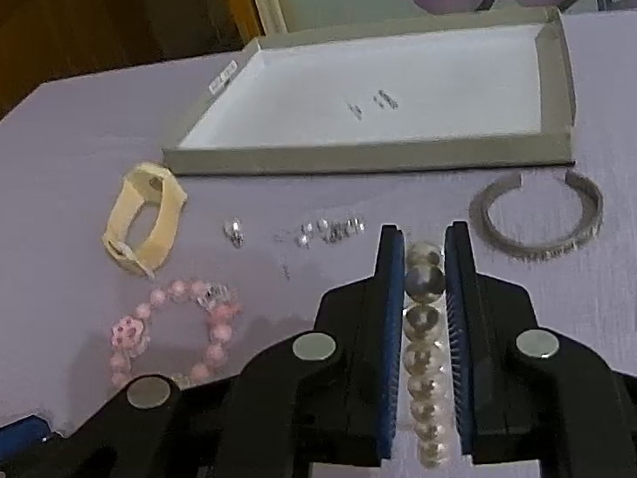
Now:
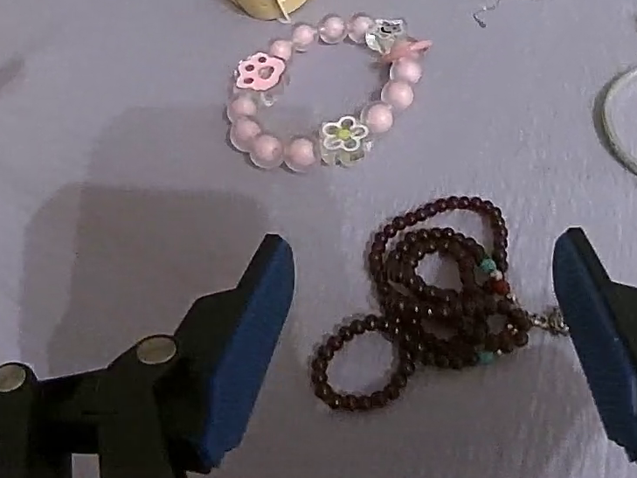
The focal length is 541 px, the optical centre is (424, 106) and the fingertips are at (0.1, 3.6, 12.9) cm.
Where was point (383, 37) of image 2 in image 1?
[208, 301]
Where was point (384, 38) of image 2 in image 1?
[209, 303]
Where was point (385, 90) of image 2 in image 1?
[207, 349]
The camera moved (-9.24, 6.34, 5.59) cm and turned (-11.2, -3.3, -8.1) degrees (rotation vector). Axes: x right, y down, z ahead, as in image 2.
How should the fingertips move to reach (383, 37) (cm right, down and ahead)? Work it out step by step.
In image 1: (208, 301)
Lens distortion: too large to triangulate
Estimated depth ≈ 22.4 cm
Right of the camera = (x − centre x) × depth / focal length = (383 − 424) × 22.4 / 541 = -1.7 cm
Down from the camera = (y − centre y) × depth / focal length = (37 − 106) × 22.4 / 541 = -2.9 cm
From the fingertips = (right, down, depth) − fingertips = (-1.7, -2.9, 22.4) − (0.1, 3.6, 12.9) = (-1.8, -6.5, 9.5) cm
If I closed now, would that point be between the fingertips? no
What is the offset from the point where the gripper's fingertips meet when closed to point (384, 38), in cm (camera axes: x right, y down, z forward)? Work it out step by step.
In image 1: (209, 303)
Lens distortion: too large to triangulate
Estimated depth ≈ 22.3 cm
Right of the camera = (x − centre x) × depth / focal length = (384 − 424) × 22.3 / 541 = -1.6 cm
Down from the camera = (y − centre y) × depth / focal length = (38 − 106) × 22.3 / 541 = -2.8 cm
From the fingertips = (right, down, depth) − fingertips = (-1.6, -2.8, 22.3) − (0.1, 3.6, 12.9) = (-1.7, -6.4, 9.4) cm
If I closed now, would that point be between the fingertips? no
